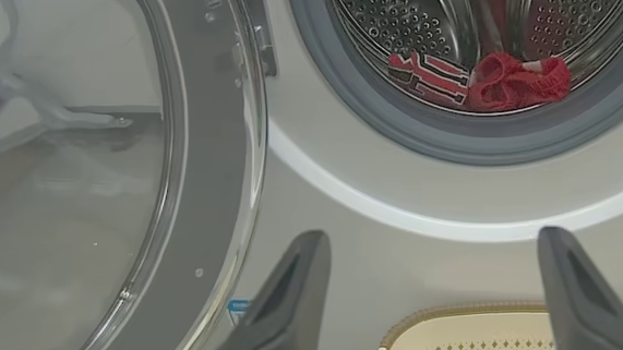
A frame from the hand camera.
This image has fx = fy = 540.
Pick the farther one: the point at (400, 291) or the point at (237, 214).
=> point at (400, 291)
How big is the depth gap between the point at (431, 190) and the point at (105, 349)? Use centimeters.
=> 19.4
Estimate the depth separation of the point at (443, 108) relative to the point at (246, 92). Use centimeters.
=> 20.4
